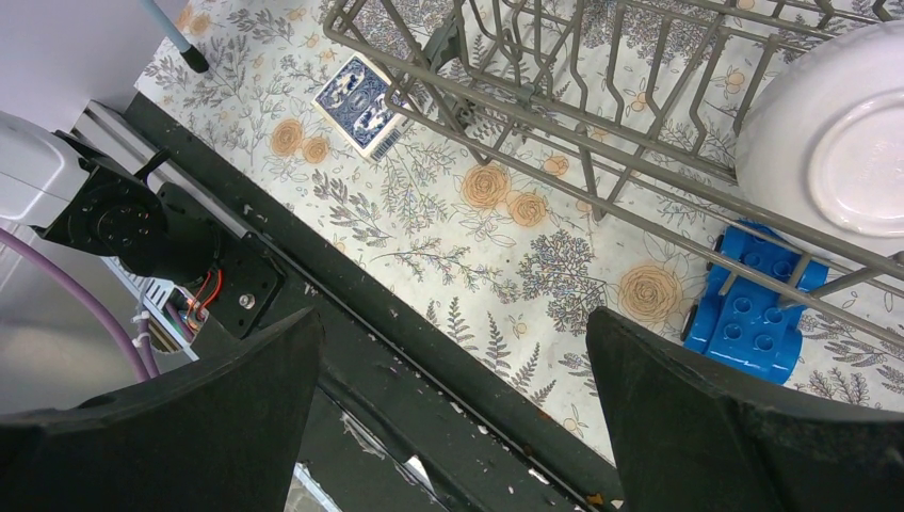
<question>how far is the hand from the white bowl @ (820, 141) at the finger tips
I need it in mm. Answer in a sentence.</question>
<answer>Right now, the white bowl @ (820, 141) is 172 mm from the gripper tips.</answer>
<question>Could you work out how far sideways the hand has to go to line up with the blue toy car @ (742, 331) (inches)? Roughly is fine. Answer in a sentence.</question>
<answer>To be in line with the blue toy car @ (742, 331), the fingertips should slide 6 in right.</answer>
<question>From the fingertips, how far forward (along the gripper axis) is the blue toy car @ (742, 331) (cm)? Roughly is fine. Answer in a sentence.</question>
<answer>The gripper's remaining advance to be level with the blue toy car @ (742, 331) is 5 cm.</answer>
